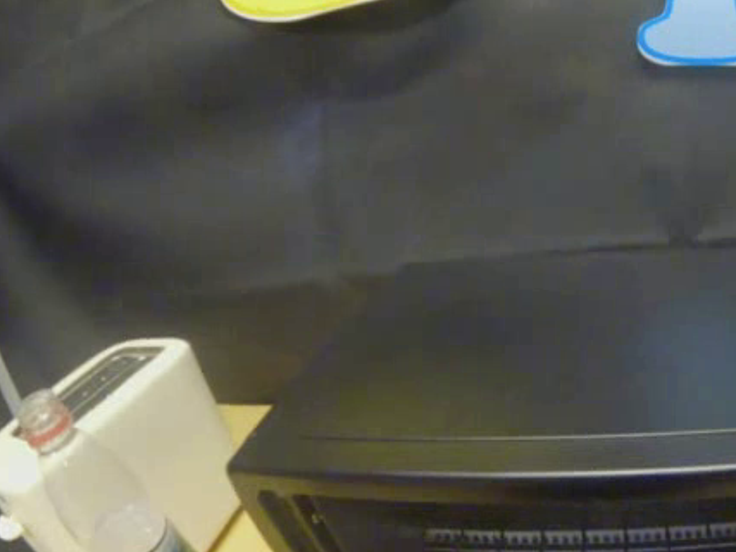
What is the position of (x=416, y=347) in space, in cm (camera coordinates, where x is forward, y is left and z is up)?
(26.2, -2.3, -3.8)

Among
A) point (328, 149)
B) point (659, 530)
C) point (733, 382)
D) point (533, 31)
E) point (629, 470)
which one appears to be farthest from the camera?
point (328, 149)

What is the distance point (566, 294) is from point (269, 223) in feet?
1.168

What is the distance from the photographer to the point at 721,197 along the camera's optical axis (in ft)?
1.297

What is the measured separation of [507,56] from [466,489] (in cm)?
39.7

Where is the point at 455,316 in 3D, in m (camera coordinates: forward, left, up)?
(0.290, -0.047, -0.024)

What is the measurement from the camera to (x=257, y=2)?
0.486m

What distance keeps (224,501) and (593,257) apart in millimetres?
380

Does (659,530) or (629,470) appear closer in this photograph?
(629,470)

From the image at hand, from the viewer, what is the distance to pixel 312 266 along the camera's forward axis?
564 mm

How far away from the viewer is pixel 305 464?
190mm

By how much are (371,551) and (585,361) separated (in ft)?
0.506

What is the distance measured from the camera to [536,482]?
0.151m

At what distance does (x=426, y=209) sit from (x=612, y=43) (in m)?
0.230

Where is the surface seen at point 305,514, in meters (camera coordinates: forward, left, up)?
(0.207, 0.033, -0.105)

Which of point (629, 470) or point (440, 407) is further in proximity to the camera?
point (440, 407)

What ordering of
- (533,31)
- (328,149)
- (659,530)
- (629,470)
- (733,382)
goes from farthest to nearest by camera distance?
(328,149)
(533,31)
(659,530)
(733,382)
(629,470)

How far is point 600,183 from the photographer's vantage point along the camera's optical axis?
17.07 inches

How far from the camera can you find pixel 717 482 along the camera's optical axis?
127 mm

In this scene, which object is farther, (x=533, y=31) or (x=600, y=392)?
(x=533, y=31)

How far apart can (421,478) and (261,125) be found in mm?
452

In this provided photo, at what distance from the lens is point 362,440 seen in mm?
196

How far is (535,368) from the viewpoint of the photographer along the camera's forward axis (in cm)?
21.5
